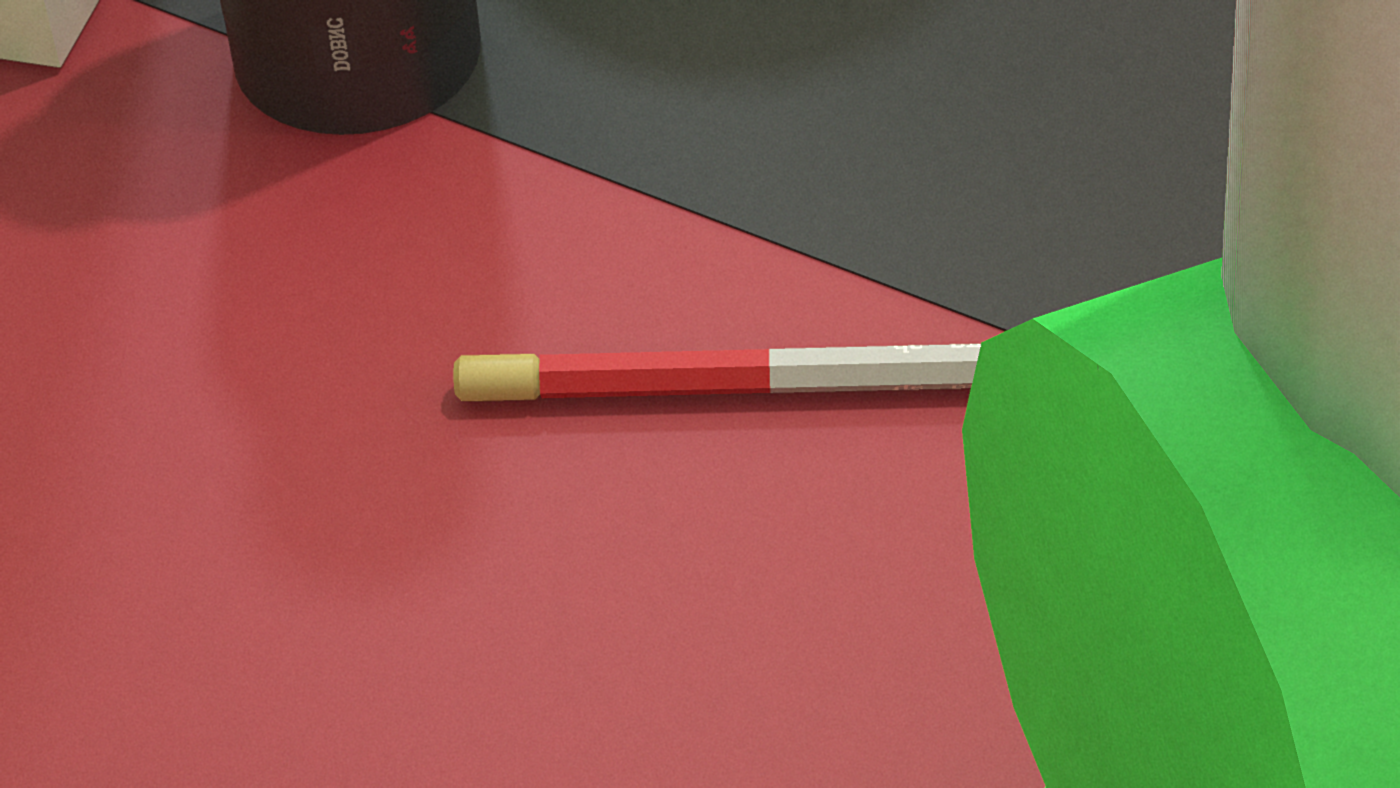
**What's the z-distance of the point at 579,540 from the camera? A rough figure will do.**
approx. 50 cm

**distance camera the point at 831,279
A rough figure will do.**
approx. 53 cm

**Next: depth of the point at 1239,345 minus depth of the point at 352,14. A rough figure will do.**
approx. -23 cm

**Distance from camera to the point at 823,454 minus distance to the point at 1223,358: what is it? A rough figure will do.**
approx. 20 cm

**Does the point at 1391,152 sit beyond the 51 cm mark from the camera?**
no

